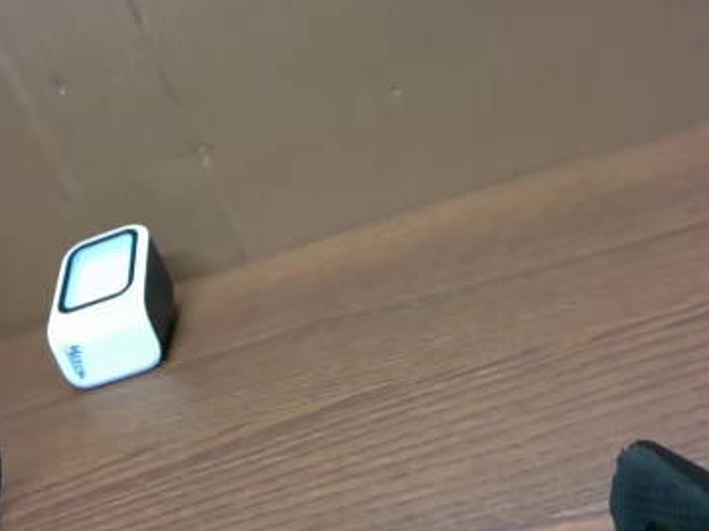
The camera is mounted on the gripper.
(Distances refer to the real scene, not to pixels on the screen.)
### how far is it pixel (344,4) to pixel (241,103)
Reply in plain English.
My estimate is 13.0 centimeters.

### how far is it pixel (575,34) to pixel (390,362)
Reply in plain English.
My estimate is 34.4 centimeters.

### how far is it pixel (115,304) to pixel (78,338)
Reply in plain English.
My estimate is 4.2 centimeters.

